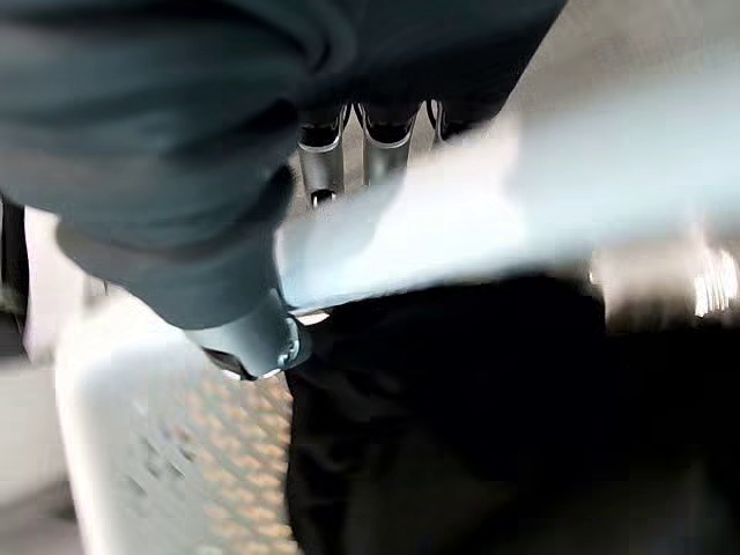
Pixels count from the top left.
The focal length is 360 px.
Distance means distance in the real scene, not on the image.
Distance from the spot at <377, 143> to the spot at <124, 162>? Round it.
around 10cm
Can you estimate how far the spot at <705, 511> is from the spot at <160, 311>? Round it.
around 13cm
how far apart the spot at <26, 201> and the spot at <698, 503>
Round it.
around 14cm
Along the viewing direction, how far away is the spot at <26, 201>? Round it.
around 4cm
Let me know how far beyond the spot at <124, 162> the spot at <160, 311> sits along the viewing direction. Round it.
around 2cm
What is the distance between the camera and the spot at <377, 143>? Round it.
around 13cm
Tell me how far into the scene the spot at <698, 503> sits, measured from the camera. Round it.
around 9cm
How far away from the viewer does the spot at <582, 238> sit? Round it.
around 6cm
